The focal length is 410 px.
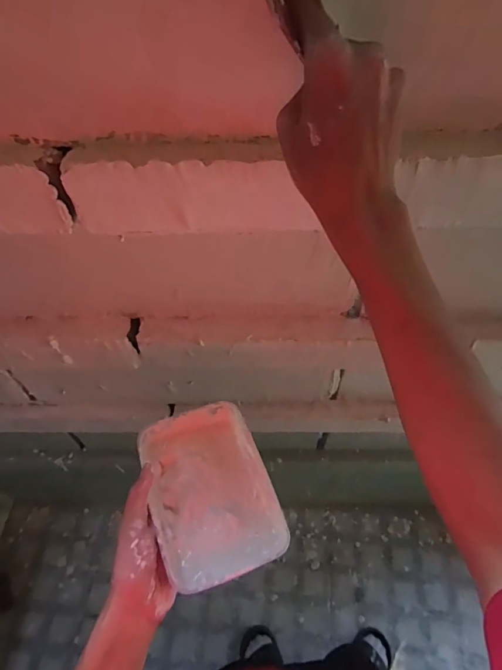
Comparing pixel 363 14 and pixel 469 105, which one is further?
pixel 469 105

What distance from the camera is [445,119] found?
0.374m

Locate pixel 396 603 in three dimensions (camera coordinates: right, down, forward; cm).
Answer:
(46.8, 86.2, 131.5)

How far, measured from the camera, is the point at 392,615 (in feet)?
4.259

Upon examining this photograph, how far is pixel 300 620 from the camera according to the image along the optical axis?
1281mm

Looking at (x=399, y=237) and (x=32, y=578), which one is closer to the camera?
(x=399, y=237)

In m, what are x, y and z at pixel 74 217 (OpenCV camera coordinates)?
(-0.182, -0.121, 0.424)

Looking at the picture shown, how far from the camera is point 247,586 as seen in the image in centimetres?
132.8

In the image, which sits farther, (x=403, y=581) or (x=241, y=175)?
(x=403, y=581)

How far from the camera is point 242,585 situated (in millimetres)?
1326

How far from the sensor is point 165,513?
40.9 cm

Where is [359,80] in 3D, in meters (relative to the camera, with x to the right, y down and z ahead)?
(0.062, -0.145, 0.233)

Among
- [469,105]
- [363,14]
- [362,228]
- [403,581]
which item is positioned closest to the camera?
[362,228]

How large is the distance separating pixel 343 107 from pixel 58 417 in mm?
842

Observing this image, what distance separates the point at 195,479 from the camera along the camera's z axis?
43.8 centimetres

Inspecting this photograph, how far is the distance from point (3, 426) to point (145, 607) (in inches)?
27.83

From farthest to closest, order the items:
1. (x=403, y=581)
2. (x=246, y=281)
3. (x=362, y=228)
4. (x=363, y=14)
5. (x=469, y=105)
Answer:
(x=403, y=581)
(x=246, y=281)
(x=469, y=105)
(x=363, y=14)
(x=362, y=228)

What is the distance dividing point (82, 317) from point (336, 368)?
435mm

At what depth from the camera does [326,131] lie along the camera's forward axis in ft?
0.796

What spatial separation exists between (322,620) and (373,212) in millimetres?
1412

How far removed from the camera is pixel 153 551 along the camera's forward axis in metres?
0.362

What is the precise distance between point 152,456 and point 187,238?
0.314 meters

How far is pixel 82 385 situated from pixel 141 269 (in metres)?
0.310
